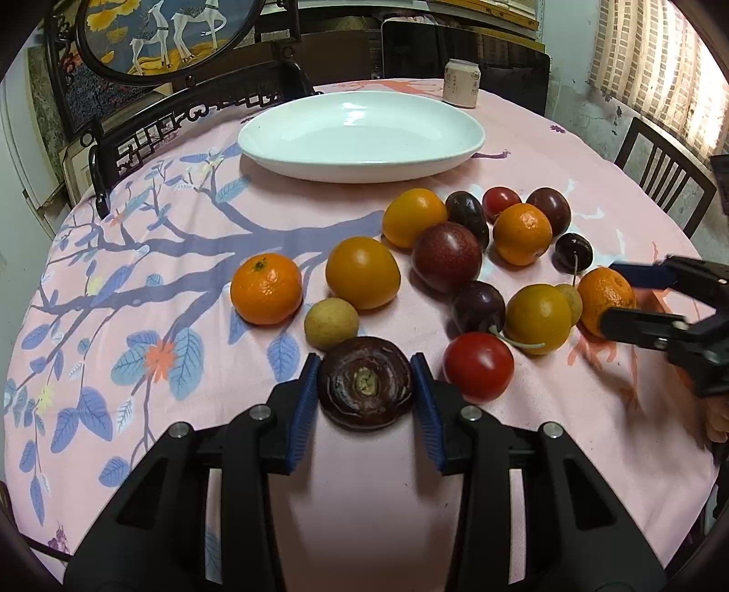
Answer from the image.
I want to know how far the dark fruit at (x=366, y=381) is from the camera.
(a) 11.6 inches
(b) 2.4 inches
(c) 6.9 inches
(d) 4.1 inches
(d) 4.1 inches
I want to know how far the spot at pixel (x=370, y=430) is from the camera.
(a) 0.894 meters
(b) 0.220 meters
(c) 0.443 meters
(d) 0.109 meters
(d) 0.109 meters
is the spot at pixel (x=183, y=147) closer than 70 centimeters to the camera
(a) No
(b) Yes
(b) Yes
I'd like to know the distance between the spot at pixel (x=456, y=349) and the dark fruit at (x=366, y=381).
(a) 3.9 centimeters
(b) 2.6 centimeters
(a) 3.9 centimeters
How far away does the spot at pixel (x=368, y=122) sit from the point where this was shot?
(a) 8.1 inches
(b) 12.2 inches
(b) 12.2 inches
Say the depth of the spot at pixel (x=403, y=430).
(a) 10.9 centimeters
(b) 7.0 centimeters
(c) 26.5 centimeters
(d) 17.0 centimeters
(a) 10.9 centimeters
